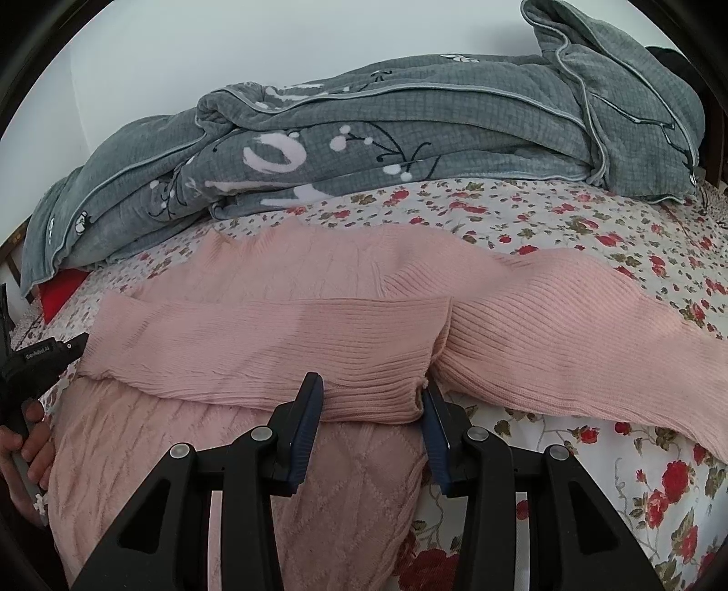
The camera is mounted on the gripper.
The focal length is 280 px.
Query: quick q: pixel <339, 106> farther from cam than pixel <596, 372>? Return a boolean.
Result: true
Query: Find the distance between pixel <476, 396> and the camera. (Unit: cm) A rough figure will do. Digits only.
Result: 11
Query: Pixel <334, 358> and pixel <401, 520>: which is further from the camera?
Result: pixel <334, 358>
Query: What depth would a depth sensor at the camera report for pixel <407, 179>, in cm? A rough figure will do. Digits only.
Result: 33
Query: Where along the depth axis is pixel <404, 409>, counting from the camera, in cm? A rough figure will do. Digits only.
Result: 11
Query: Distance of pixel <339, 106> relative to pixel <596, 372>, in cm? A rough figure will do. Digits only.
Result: 39
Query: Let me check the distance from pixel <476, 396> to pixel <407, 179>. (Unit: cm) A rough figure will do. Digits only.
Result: 30
